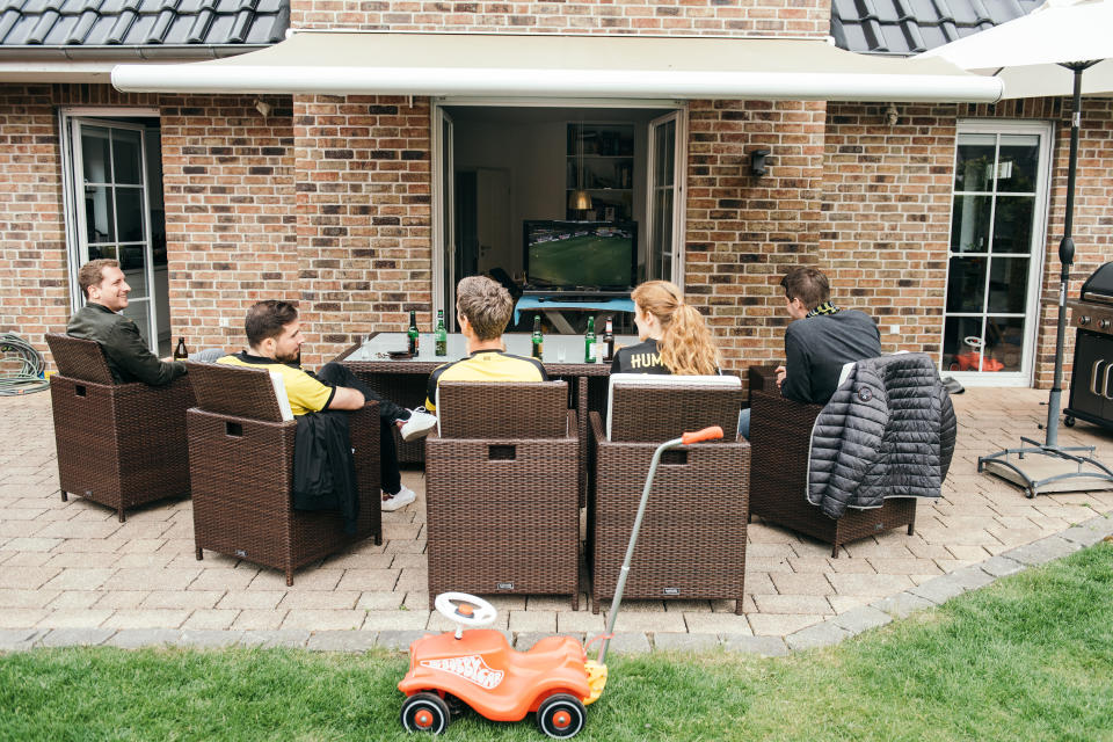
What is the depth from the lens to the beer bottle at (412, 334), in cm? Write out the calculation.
Edge pixels: (413, 310), (413, 356)
Physical size across the view ≈ 26.8 cm
Apparent size = 356 − 310 = 46 px
Focal length ≈ 900 px
Depth = focal length × physical size ÷ apparent size = 900 × 26.8 ÷ 46 = 524.3 cm
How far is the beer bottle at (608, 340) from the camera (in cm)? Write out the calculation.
Edge pixels: (608, 317), (608, 362)
Physical size across the view ≈ 26.1 cm
Apparent size = 362 − 317 = 45 px
Depth = focal length × physical size ÷ apparent size = 900 × 26.1 ÷ 45 = 522.0 cm
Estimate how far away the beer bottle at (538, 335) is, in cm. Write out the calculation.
Edge pixels: (537, 314), (537, 359)
Physical size across the view ≈ 26.5 cm
Apparent size = 359 − 314 = 45 px
Depth = focal length × physical size ÷ apparent size = 900 × 26.5 ÷ 45 = 530.0 cm
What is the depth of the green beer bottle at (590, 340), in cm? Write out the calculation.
Edge pixels: (590, 316), (590, 363)
Physical size across the view ≈ 26.7 cm
Apparent size = 363 − 316 = 47 px
Depth = focal length × physical size ÷ apparent size = 900 × 26.7 ÷ 47 = 511.3 cm
